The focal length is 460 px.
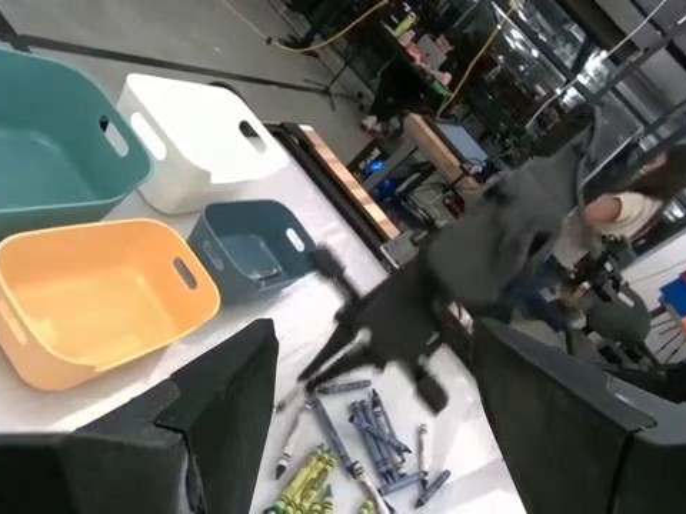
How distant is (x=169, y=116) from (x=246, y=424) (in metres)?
0.473

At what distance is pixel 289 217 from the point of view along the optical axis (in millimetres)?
575

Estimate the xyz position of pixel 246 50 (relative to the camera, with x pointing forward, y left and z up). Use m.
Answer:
(3.228, 0.680, 1.447)

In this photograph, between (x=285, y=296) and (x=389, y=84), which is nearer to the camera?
(x=285, y=296)

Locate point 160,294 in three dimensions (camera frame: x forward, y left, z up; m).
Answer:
(0.422, 0.169, -0.035)

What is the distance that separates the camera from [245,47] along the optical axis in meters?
3.248

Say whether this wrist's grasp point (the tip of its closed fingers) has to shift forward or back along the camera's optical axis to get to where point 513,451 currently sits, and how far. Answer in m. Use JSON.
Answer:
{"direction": "back", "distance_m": 0.022}

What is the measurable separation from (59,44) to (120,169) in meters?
1.813

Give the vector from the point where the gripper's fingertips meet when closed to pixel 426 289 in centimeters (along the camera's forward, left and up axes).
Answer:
(26.9, -6.0, -0.6)

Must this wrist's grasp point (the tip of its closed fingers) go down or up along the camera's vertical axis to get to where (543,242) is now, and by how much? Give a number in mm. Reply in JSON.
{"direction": "up", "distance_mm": 32}

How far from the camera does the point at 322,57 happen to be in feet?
12.600

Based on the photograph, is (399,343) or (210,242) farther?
(210,242)

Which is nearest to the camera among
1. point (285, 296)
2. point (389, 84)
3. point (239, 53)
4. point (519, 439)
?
point (519, 439)

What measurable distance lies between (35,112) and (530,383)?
19.53 inches

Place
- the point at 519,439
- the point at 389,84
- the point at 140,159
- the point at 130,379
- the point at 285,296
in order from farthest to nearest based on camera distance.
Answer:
the point at 389,84 → the point at 285,296 → the point at 140,159 → the point at 130,379 → the point at 519,439

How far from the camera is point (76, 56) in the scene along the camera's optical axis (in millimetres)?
1831

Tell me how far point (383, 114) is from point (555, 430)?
148.41 inches

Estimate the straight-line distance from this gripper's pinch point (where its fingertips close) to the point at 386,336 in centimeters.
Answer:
27.8

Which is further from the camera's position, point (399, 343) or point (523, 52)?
point (523, 52)

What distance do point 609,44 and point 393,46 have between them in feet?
5.033

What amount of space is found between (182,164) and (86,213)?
11.8cm

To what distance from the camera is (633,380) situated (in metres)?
0.715

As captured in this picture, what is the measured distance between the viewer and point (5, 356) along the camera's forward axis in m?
0.307

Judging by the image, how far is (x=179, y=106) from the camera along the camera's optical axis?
1.678 ft

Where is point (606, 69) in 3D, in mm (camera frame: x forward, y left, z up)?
(3333, -1876, 1340)

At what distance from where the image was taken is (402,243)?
85.3 centimetres

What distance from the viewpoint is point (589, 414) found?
65mm
